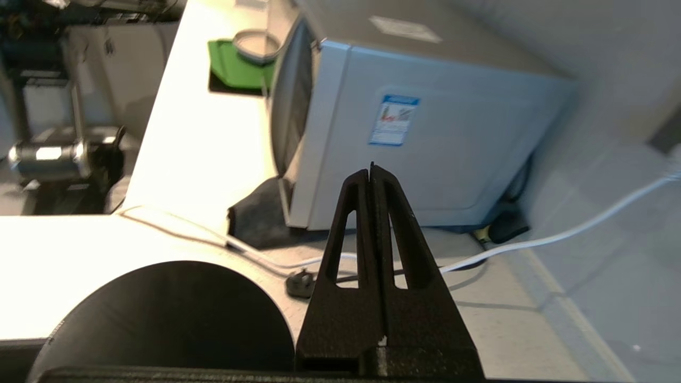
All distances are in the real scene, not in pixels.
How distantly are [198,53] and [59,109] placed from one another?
0.62 metres

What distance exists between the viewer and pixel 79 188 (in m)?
1.26

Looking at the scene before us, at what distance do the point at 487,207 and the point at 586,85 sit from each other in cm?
22.2

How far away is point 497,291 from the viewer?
0.52 metres

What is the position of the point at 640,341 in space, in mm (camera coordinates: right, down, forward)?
(357, 175, 396)

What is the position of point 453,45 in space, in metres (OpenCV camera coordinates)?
(0.147, -0.192, 0.439)

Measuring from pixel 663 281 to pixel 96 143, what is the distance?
171.2 cm

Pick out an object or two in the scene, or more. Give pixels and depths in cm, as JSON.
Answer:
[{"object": "silver microwave", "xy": [415, 122], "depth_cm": 41.5}]

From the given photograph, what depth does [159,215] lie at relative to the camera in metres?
0.47

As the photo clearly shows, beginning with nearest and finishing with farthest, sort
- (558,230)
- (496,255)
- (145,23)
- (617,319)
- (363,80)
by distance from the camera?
(363,80), (617,319), (558,230), (496,255), (145,23)

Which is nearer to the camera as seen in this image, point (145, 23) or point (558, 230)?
point (558, 230)

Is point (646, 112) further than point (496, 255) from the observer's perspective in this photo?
No

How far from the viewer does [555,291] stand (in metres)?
0.50

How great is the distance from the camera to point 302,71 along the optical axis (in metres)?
0.42

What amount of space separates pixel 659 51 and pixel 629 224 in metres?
0.20

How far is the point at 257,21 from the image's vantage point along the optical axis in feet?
3.75

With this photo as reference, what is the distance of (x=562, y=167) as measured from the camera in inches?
19.00

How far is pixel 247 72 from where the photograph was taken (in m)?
0.85
